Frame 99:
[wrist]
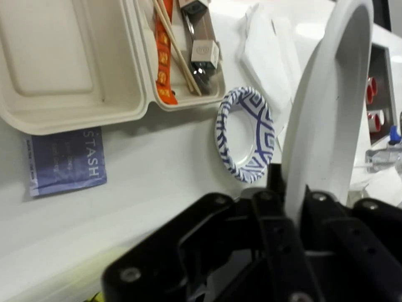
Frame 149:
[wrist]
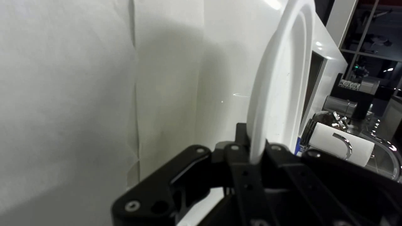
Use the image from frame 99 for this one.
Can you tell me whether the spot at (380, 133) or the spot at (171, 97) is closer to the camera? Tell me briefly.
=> The spot at (171, 97), by the look of it.
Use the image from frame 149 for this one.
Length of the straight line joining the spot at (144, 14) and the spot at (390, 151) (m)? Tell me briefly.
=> About 1.042 meters apart.
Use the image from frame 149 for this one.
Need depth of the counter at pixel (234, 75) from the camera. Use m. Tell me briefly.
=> Close to 0.311 meters.
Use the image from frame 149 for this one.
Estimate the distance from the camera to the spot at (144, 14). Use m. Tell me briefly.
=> Roughly 0.158 meters.
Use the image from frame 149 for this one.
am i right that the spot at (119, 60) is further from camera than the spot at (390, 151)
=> no
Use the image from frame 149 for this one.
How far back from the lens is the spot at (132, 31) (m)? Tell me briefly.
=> The spot at (132, 31) sits about 0.156 meters away.
